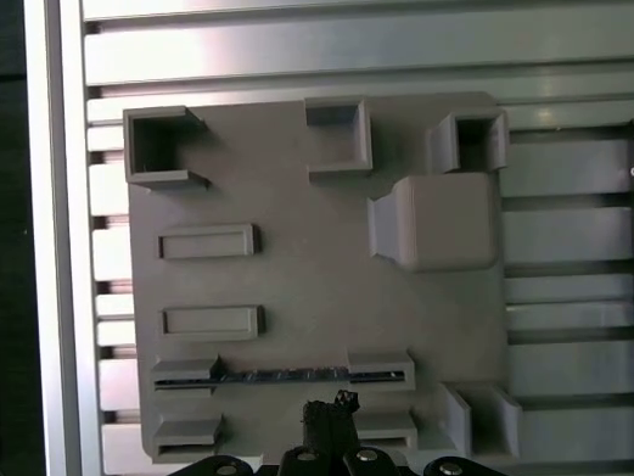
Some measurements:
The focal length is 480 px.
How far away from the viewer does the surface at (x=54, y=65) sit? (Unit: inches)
Depth: 11.3 inches.
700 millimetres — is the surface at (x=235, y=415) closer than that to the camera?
yep
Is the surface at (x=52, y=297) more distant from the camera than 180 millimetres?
yep
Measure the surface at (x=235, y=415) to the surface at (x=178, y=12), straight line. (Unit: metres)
Approximately 0.244 metres.
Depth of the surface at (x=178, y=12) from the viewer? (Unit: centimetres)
About 28.5 centimetres from the camera.
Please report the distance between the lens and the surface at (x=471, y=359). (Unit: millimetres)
That's 284 millimetres.
